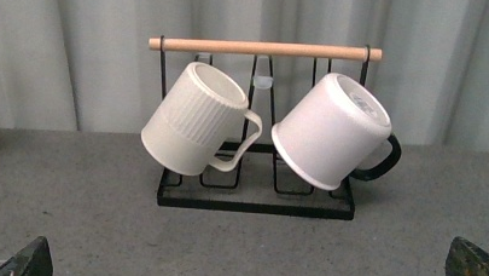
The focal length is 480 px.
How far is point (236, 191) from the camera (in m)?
0.579
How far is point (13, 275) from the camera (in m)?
0.083
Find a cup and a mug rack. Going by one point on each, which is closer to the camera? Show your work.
Cup: at (203, 108), depth: about 47.4 cm
Mug rack: at (262, 184), depth: about 59.2 cm
Comparison: 47.4 < 59.2
Closer to the camera: cup
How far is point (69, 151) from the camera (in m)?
0.664
